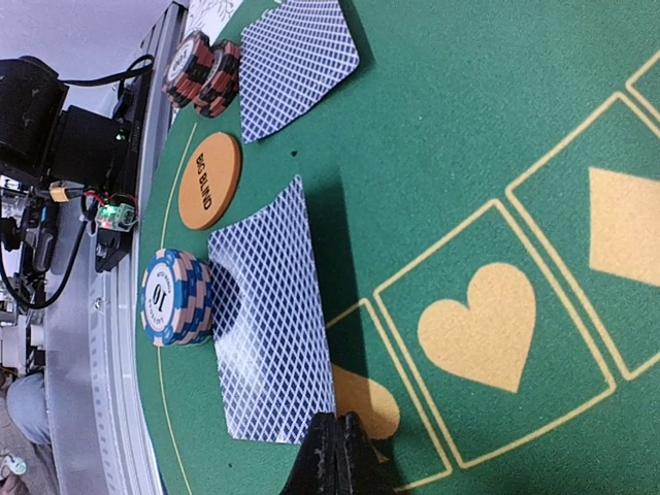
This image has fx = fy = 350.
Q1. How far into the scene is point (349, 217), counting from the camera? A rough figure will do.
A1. That's 11 cm.

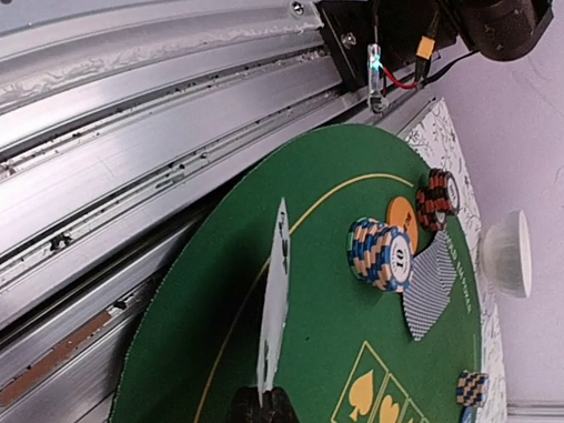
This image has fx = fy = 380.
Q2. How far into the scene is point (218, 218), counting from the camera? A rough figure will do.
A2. That's 15 cm.

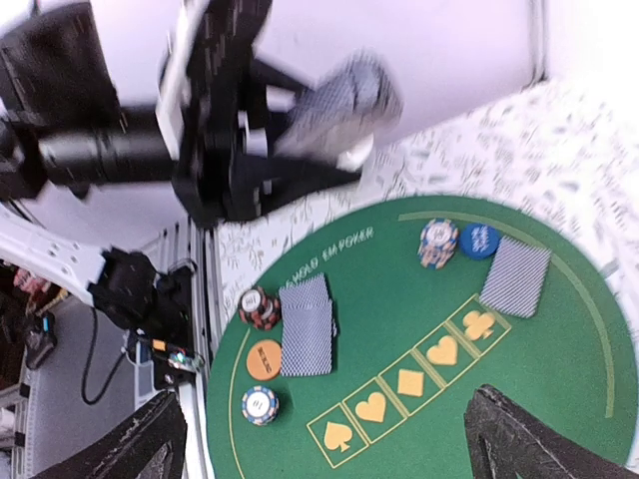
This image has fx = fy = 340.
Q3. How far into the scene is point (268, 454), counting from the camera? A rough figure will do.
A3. That's 31 cm.

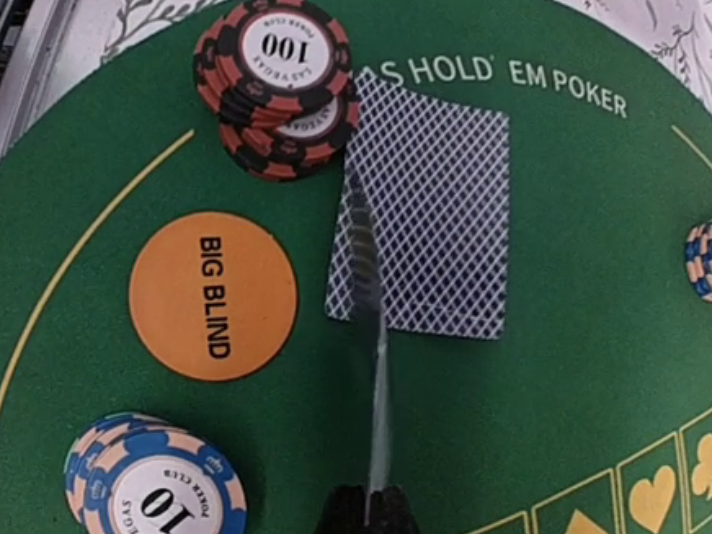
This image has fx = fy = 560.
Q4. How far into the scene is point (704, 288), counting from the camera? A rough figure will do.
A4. That's 23 cm.

